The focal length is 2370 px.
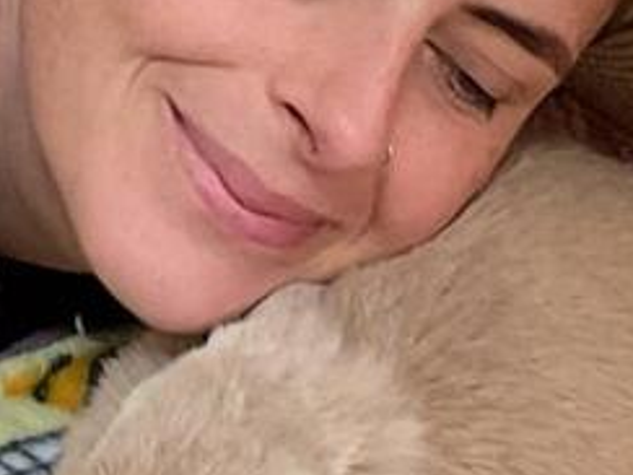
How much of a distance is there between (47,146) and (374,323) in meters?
0.18

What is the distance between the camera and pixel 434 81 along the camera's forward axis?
1.07 m

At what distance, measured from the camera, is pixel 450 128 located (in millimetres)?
1074

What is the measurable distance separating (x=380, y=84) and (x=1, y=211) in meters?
0.28

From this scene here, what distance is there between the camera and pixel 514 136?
114 centimetres

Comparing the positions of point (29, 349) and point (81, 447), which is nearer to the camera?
point (81, 447)

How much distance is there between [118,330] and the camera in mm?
1252

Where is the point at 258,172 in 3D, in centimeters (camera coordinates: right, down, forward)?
(-3, -3, 105)

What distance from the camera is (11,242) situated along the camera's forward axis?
1.23 m

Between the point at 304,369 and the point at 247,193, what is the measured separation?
0.09 meters

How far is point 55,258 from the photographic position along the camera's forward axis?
122 centimetres

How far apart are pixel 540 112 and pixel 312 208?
0.26 m

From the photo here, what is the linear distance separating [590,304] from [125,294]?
0.69 ft

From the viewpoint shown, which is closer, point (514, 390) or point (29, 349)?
point (514, 390)

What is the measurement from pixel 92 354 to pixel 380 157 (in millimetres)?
257

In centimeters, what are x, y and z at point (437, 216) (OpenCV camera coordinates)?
(6, -1, 108)

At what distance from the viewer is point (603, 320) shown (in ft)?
3.45

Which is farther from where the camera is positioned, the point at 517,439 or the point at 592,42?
the point at 592,42

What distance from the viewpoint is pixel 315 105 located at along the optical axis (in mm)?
1016

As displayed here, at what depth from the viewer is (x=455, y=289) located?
1047mm

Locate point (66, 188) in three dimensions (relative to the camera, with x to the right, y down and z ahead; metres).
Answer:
(-0.12, -0.02, 1.10)
